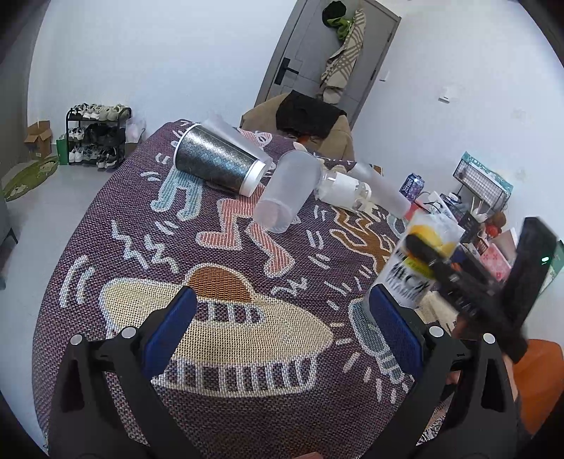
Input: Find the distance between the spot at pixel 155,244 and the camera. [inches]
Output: Somewhere near 8.5 in.
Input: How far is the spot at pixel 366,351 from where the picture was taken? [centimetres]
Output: 20.2 cm or so.
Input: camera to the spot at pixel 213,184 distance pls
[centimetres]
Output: 34.8 cm.
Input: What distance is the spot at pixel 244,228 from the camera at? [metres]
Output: Maybe 0.292 m.
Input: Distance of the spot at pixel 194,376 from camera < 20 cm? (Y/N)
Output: Y
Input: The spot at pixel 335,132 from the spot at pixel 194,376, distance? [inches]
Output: It's about 40.5 in.
